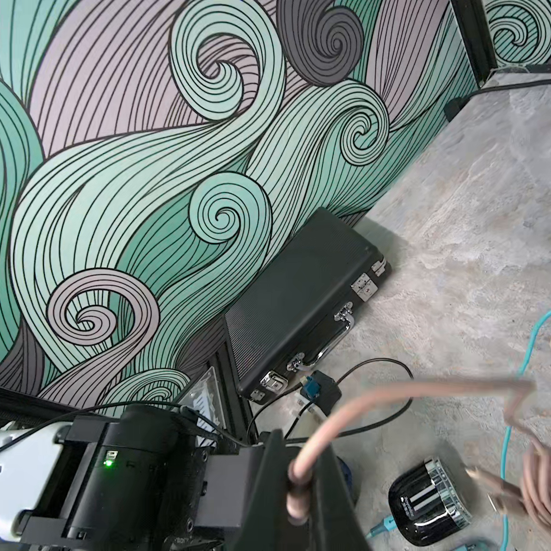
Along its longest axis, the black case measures 28.5 cm.
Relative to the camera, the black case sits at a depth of 48.3 cm.
